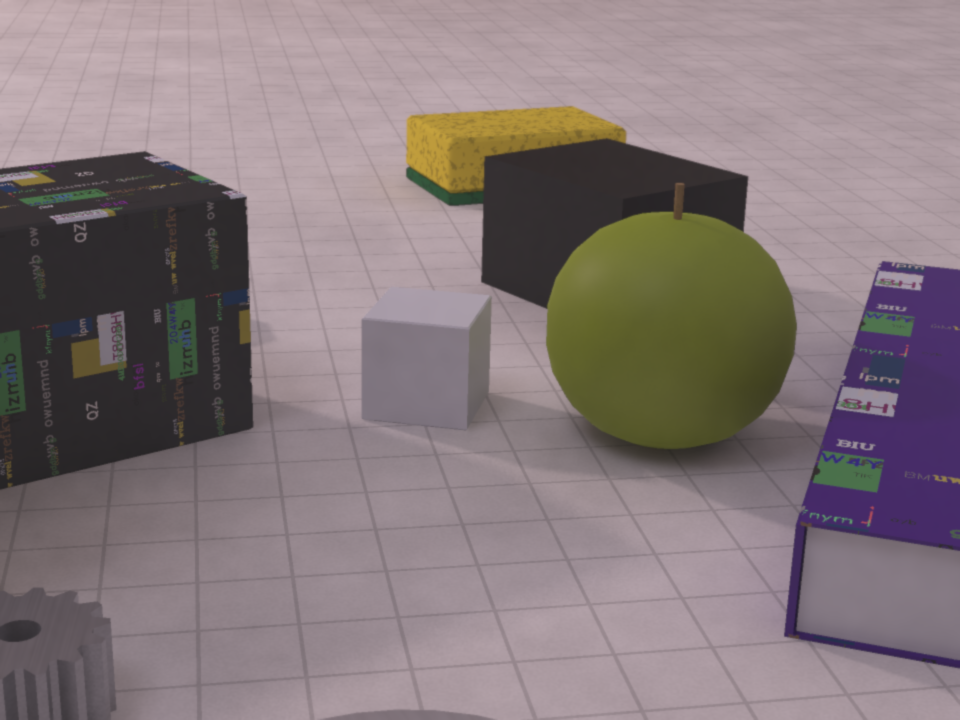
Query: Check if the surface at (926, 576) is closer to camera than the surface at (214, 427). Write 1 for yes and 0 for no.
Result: 1
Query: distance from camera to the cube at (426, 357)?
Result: Approximately 458 mm
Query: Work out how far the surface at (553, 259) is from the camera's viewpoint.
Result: Approximately 567 mm
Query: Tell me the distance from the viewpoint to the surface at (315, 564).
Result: Approximately 381 mm
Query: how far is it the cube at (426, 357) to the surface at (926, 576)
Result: Approximately 171 mm
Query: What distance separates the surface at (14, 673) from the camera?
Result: Approximately 295 mm
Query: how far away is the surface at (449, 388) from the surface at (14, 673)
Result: Approximately 190 mm
